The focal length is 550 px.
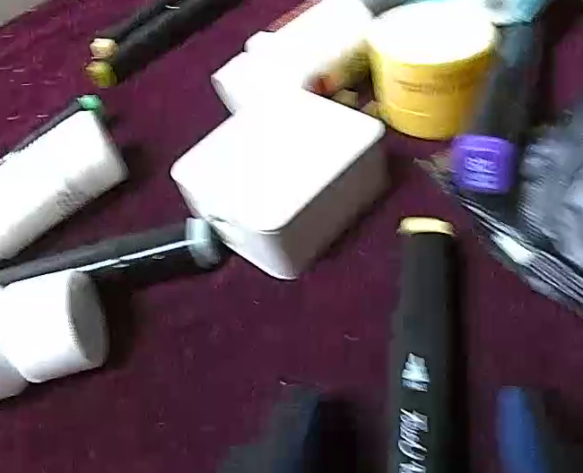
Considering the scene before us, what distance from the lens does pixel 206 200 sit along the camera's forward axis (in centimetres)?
15.9

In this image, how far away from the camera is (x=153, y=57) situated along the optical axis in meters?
0.263

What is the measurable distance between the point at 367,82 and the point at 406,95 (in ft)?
0.120

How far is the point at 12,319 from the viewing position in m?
0.146

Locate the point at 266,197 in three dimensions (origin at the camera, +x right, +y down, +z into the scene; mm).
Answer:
(-7, -11, 150)

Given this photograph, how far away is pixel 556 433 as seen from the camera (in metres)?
0.084

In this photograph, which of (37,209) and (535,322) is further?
(37,209)

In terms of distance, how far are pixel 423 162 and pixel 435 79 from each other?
0.092ft

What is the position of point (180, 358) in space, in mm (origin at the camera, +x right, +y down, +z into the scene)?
(-32, 34, 152)

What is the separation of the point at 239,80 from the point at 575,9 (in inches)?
6.35

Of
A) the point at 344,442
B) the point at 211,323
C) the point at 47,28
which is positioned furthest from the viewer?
the point at 47,28

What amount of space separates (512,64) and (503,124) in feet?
0.108

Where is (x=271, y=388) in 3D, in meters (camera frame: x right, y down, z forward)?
(-0.006, 0.039, 0.139)

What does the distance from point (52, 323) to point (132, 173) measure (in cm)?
8.0

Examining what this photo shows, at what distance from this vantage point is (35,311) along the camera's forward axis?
0.477ft

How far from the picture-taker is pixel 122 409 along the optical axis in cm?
14.6

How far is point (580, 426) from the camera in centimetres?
11.1

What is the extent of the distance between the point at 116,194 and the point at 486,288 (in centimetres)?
13.8

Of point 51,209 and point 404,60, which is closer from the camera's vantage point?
point 404,60

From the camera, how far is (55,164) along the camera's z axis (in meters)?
0.187

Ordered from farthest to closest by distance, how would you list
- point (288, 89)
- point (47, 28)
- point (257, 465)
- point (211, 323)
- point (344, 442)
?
point (47, 28) > point (288, 89) > point (211, 323) > point (344, 442) > point (257, 465)

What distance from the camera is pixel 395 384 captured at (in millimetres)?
118

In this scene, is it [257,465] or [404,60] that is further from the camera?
[404,60]
